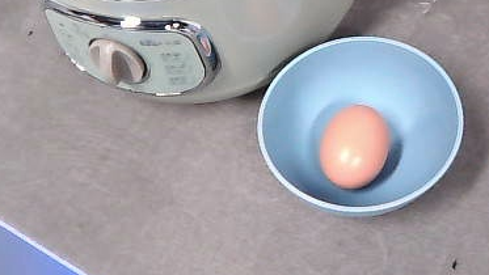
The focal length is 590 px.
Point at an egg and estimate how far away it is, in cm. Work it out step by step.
Position in the image: (354, 143)
Edge pixels: (335, 184), (373, 109)
Span in pixels = sqrt((373 - 335)^2 + (184 - 109)^2) = 84 px
Actual span ≈ 5.4 cm
Distance = focal length * actual span / span in pixels = 590 * 5.4 / 84 = 37.9 cm
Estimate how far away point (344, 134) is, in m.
0.38
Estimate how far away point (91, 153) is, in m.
0.46
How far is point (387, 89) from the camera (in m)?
0.40
